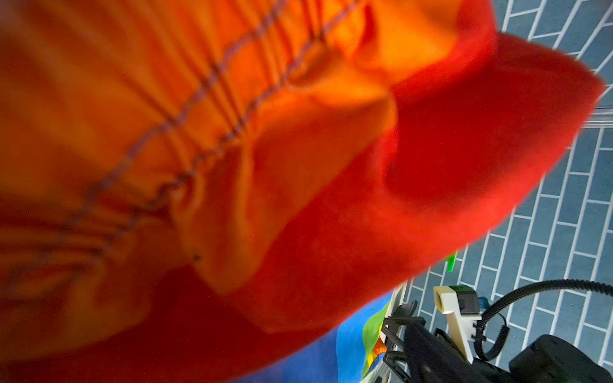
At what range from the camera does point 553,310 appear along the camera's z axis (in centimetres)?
55.6

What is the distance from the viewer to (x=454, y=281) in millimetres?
685

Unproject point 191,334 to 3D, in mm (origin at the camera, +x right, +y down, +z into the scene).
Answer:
(-44, 49, 89)

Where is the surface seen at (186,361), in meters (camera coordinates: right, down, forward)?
(-0.046, 0.059, 0.088)

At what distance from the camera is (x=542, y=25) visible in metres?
0.386

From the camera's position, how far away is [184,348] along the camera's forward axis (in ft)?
0.292

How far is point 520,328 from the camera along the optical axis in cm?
58.8

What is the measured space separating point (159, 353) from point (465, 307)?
349mm

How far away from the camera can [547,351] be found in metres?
0.247

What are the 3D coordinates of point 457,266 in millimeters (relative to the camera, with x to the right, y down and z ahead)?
(508, 180, 683)

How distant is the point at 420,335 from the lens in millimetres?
80

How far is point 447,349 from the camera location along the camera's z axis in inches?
2.91

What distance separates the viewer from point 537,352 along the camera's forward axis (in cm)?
25.1
